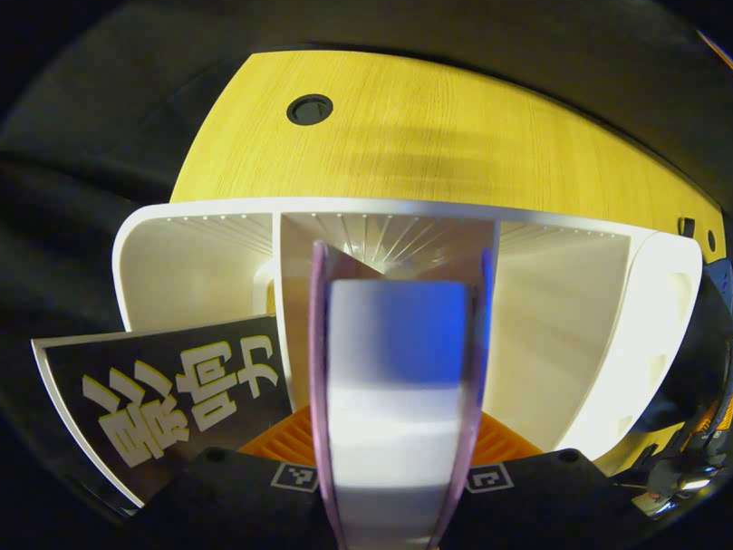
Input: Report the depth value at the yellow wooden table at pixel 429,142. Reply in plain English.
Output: The range from the camera to the yellow wooden table at pixel 429,142 is 28.1 centimetres.
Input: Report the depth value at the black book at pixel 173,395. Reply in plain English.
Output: The range from the camera to the black book at pixel 173,395 is 9.1 centimetres.
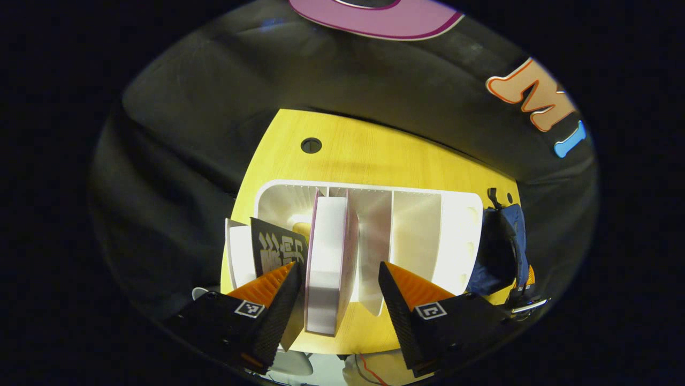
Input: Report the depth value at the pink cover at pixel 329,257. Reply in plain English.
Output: The range from the camera to the pink cover at pixel 329,257 is 12.2 centimetres.
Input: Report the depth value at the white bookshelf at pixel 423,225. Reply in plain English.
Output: The range from the camera to the white bookshelf at pixel 423,225 is 25.2 centimetres.
